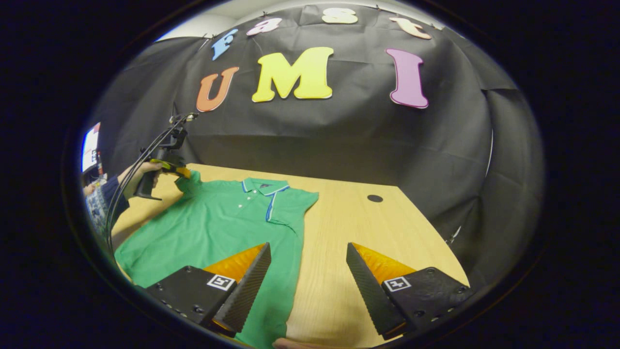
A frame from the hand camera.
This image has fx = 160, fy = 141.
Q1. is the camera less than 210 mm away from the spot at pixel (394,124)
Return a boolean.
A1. false

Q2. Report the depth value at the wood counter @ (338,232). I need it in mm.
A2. The wood counter @ (338,232) sits about 311 mm away.

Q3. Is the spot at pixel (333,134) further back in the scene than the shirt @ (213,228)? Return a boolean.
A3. true

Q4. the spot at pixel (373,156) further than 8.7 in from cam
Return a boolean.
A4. true

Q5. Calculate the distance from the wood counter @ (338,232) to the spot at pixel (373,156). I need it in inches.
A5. Estimated: 14.1 in.

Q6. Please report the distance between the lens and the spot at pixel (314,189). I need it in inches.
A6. 20.7 in.

